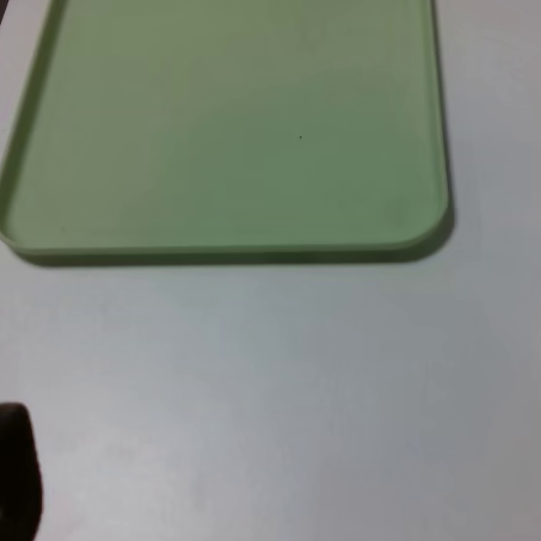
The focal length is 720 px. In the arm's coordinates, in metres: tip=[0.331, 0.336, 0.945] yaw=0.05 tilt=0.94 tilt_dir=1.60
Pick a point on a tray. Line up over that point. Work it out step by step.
Tray: pixel (220, 122)
Where the gripper would land: below the picture
Error right in the picture ~ -0.047 m
Error up in the picture ~ 0.251 m
Picture right, in the arm's axes = (cos(yaw), sin(yaw)) = (cos(0.05), sin(0.05)) = (0.999, 0.050)
Picture up, in the arm's axes = (-sin(yaw), cos(yaw)) = (-0.050, 0.999)
Move = error right * picture right + error up * picture up = -0.047 * (0.999, 0.050) + 0.251 * (-0.050, 0.999) = (-0.060, 0.248) m
New position = tip + move = (0.331, 0.336) + (-0.060, 0.248) = (0.271, 0.584) m
Length of the move = sqrt((-0.060)**2 + 0.248**2) = 0.255 m
Lined up before moving (within 0.02 m)? 0.255 >= 0.02, so no
